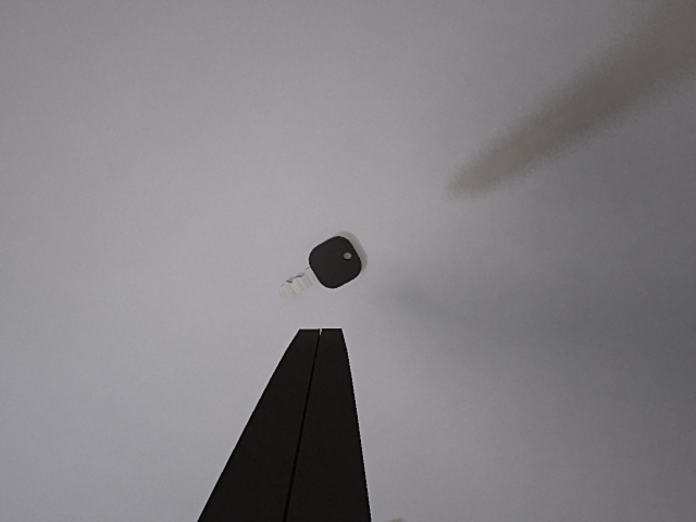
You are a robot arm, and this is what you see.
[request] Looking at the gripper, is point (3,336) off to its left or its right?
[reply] left
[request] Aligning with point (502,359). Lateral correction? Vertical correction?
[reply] right by 9.3 cm / down by 4.8 cm
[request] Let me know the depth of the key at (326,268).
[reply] roughly 16.9 cm
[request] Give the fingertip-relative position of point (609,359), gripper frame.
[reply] right by 15.2 cm / down by 4.8 cm / forward by 6.2 cm
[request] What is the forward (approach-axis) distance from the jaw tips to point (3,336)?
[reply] roughly 6.0 cm
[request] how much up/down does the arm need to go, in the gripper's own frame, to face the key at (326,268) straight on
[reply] up by 0.5 cm
